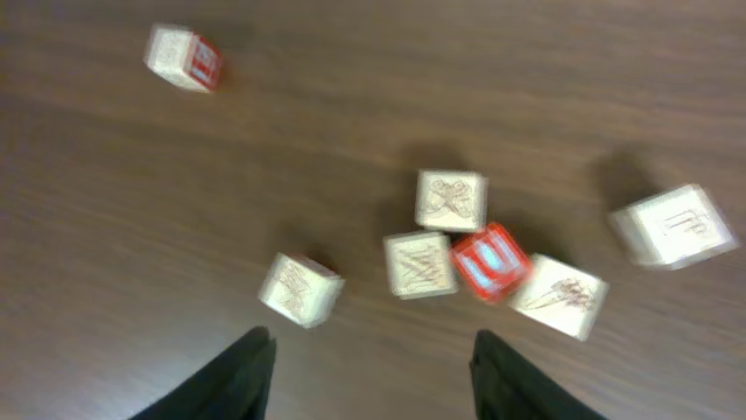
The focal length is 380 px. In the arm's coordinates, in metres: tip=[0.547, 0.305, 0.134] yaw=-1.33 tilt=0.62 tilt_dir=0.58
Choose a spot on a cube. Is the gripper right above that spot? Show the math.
Cube: pixel (451, 191)
Where the gripper would land: (424, 301)
Gap right in the picture: about 0.019 m
Gap up in the picture: about 0.060 m
Picture right, in the arm's axes = (cos(yaw), sin(yaw)) = (cos(-1.33), sin(-1.33)) = (0.238, -0.971)
Picture up, in the arm's axes = (-sin(yaw), cos(yaw)) = (0.971, 0.238)
Move = gap right * picture right + gap up * picture up = 0.019 * (0.238, -0.971) + 0.060 * (0.971, 0.238) = (0.063, -0.004) m
Goal = tip + move = (0.547, 0.305) + (0.063, -0.004) = (0.610, 0.301) m
Length of the move = sqrt(0.063^2 + (-0.004)^2) = 0.063 m
Lined up (within 0.02 m)? 0.063 >= 0.02, so no
